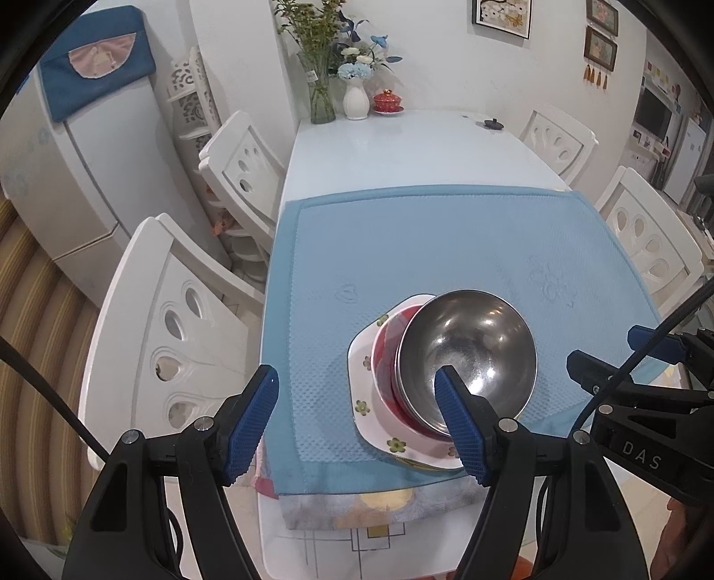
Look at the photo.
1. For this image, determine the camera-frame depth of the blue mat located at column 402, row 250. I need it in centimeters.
Approx. 41.9 centimeters.
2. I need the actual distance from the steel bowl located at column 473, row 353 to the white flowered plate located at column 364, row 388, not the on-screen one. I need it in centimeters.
Approx. 11.1 centimeters.
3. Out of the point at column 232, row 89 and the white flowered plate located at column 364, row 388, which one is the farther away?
The point at column 232, row 89.
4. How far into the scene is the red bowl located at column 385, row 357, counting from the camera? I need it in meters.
Approx. 0.235 meters.
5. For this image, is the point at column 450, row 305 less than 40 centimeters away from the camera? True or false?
True.
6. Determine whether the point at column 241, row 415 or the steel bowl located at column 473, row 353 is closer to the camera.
The point at column 241, row 415.
